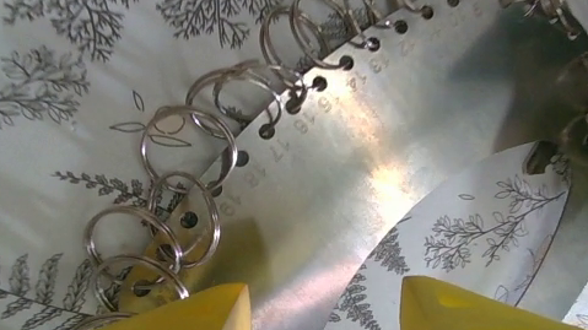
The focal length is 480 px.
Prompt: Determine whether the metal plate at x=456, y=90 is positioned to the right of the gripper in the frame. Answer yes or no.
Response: yes

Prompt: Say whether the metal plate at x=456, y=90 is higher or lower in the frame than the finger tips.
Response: higher

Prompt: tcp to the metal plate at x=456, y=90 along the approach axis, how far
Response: ~2.8 in

